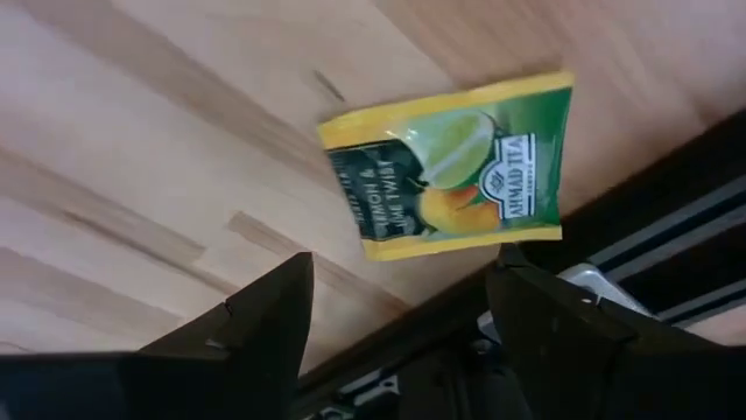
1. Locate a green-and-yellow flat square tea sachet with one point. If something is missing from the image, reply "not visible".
<457, 166>
